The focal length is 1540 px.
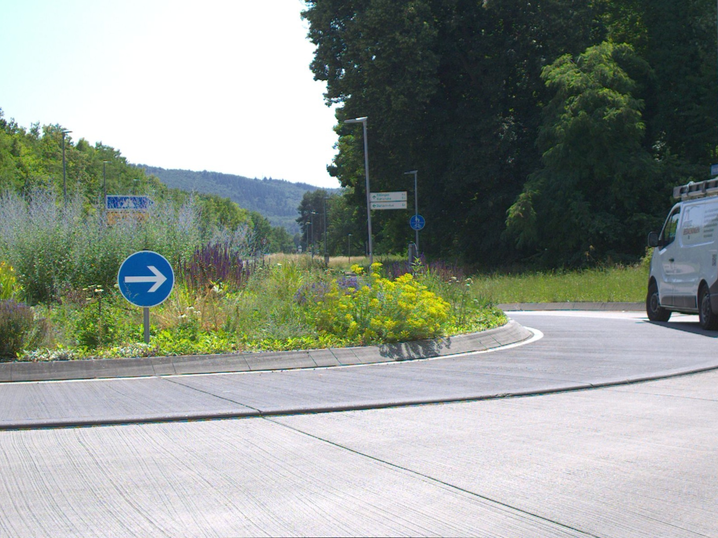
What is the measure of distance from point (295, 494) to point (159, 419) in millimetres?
3004

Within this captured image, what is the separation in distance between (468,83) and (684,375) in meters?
55.3

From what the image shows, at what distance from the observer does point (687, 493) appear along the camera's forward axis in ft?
29.4

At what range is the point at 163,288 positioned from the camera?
53.1ft

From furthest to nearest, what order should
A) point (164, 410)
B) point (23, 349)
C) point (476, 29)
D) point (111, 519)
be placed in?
point (476, 29), point (23, 349), point (164, 410), point (111, 519)

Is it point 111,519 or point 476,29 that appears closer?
point 111,519

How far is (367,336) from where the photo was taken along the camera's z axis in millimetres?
16735

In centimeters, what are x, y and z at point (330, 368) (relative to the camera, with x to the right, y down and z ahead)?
(-29, 101, 1569)

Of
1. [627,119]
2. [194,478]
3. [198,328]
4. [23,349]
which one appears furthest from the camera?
[627,119]

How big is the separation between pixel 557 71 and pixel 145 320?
1579 inches

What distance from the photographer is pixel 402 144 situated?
66028 mm

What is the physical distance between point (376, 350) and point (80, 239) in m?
4.98

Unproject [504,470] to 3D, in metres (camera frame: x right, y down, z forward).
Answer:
(0.92, 1.27, 9.74)

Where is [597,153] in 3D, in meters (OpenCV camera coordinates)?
(8.55, -4.12, 55.32)

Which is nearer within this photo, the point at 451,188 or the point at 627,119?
the point at 627,119

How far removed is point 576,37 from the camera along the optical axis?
198 feet

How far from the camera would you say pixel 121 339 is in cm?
1645

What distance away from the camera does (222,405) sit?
12.7 metres

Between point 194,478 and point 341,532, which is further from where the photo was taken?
point 194,478

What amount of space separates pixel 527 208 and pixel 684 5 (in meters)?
13.2

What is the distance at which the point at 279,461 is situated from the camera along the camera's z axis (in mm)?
10154

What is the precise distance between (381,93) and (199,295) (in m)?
45.1

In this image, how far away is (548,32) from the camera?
61.7 metres
